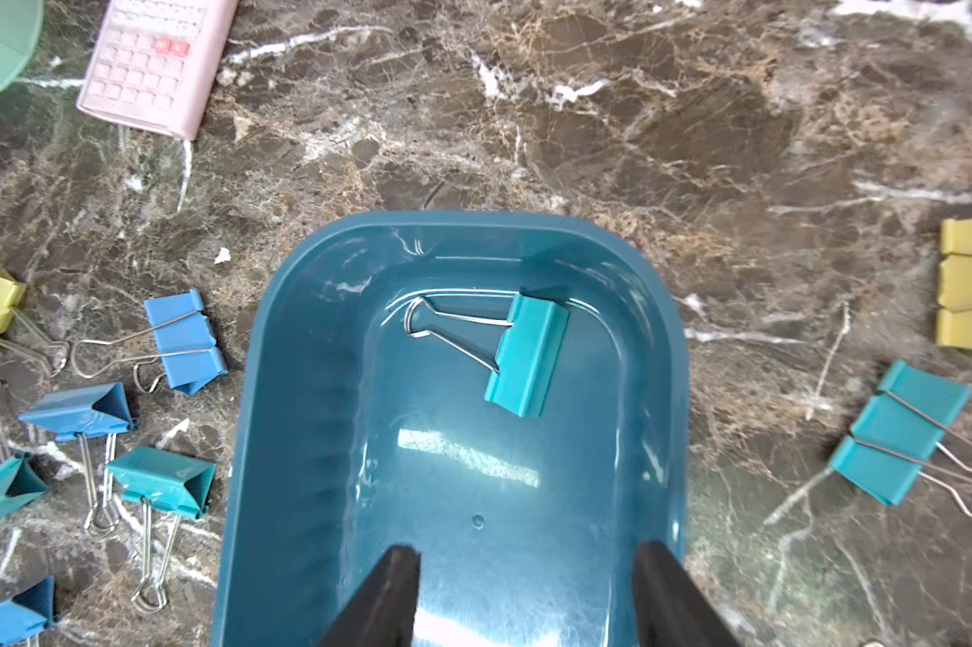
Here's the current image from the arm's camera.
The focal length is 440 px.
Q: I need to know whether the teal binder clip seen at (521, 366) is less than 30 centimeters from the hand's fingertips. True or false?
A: true
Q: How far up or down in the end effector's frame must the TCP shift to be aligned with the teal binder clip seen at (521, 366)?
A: 2.1 centimeters down
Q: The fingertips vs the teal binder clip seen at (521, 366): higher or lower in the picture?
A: lower
